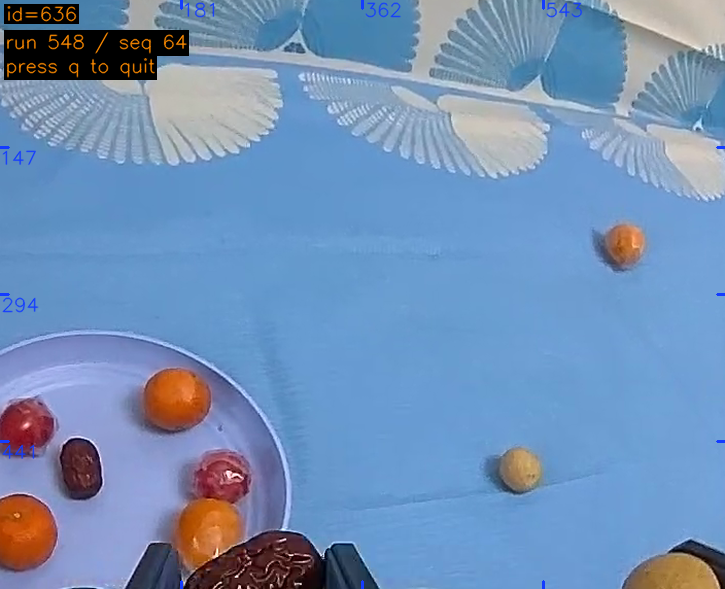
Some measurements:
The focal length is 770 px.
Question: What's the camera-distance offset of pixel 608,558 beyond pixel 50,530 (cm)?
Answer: about 11.3 cm

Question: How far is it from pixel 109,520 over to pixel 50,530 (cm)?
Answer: about 3.9 cm

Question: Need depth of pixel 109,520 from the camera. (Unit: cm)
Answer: about 36.7 cm

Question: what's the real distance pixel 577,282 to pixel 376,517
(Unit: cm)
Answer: about 31.4 cm

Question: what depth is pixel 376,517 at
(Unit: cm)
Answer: about 42.3 cm

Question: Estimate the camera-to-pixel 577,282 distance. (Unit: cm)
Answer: about 64.4 cm

